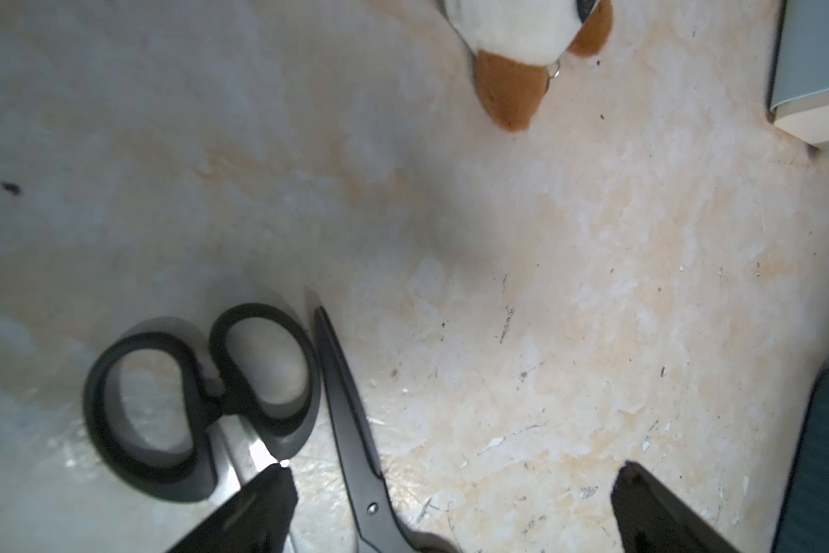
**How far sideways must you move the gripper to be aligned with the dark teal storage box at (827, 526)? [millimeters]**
325 mm right

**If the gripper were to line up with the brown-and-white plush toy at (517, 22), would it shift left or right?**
right

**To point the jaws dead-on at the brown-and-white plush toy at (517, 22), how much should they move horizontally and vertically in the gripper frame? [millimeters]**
18 mm right and 110 mm up

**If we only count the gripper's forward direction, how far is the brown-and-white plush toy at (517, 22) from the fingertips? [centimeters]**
7.5 cm

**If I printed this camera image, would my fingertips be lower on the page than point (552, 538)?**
no

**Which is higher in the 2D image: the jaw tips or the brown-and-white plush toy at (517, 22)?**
the brown-and-white plush toy at (517, 22)

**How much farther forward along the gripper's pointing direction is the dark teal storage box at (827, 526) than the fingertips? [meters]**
0.115 m

